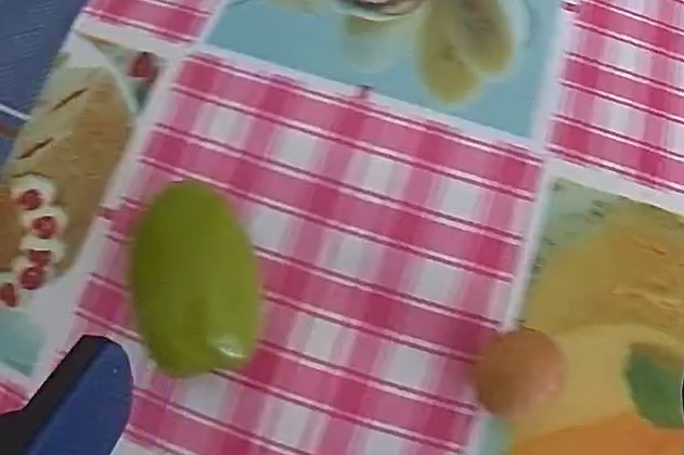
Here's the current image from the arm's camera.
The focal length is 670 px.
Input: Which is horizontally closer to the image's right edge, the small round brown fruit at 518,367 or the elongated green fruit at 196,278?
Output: the small round brown fruit
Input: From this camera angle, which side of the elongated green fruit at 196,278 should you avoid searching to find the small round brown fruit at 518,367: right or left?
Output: left
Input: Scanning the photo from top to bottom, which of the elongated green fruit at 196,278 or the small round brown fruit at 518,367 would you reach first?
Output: the elongated green fruit
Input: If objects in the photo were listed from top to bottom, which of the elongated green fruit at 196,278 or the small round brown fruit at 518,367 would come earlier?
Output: the elongated green fruit
